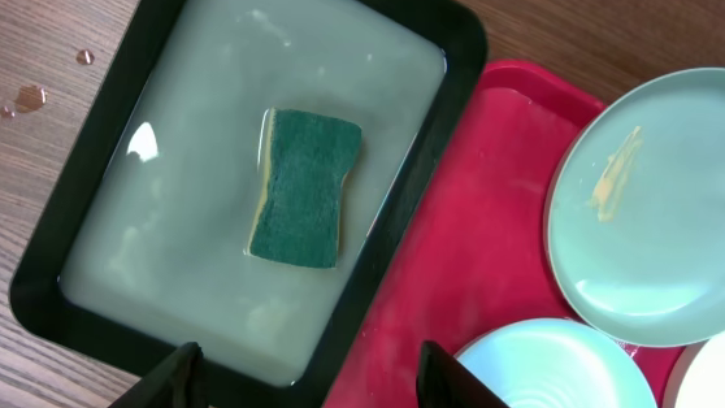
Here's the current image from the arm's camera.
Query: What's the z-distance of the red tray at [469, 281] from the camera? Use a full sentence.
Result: From where the picture was taken, the red tray at [469, 281] is about 11.6in away.
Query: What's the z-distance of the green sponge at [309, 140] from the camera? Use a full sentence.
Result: From where the picture was taken, the green sponge at [309, 140] is about 9.7in away.
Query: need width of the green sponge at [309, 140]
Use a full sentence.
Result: The width across the green sponge at [309, 140] works out to 1.8in.
